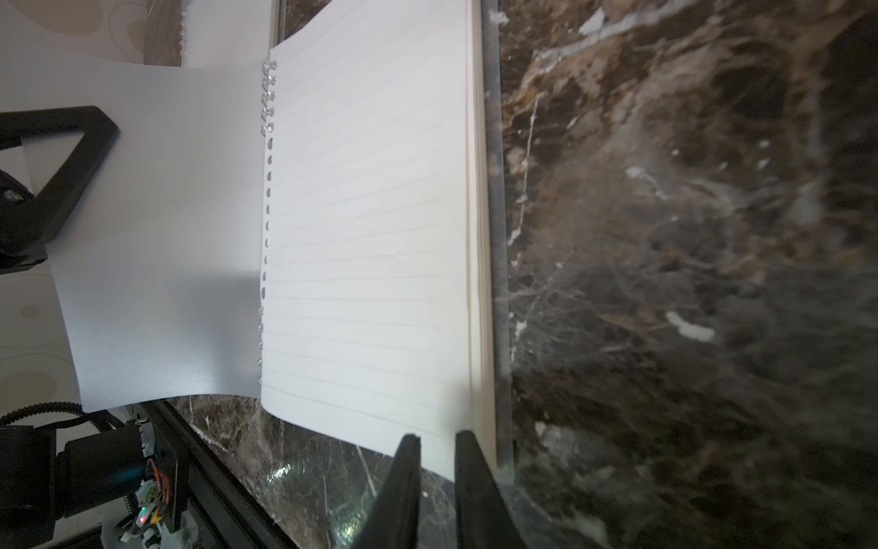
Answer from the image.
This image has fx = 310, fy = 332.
move to the lined page at (x=364, y=266) in tool frame (cm; count right and up and forward as positive):
[-3.5, +2.7, +6.5]
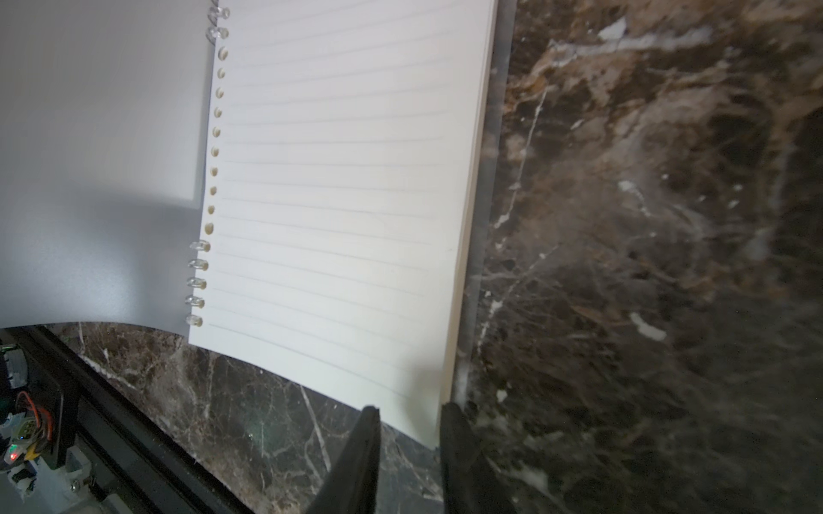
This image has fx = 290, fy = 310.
move to the lined notebook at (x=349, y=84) in tool frame (cm; positive means right and up and forward):
[-2.7, +9.4, +7.8]
